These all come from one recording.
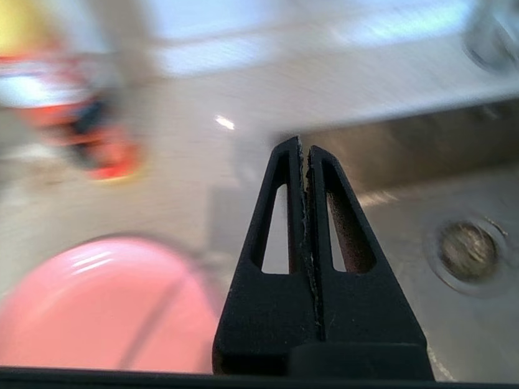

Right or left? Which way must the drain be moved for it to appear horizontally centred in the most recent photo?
left
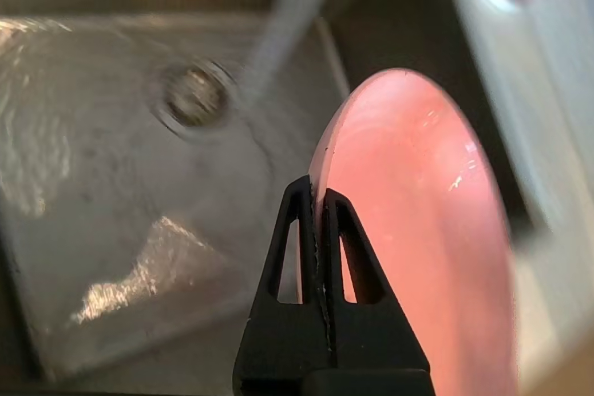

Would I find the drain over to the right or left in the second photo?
left
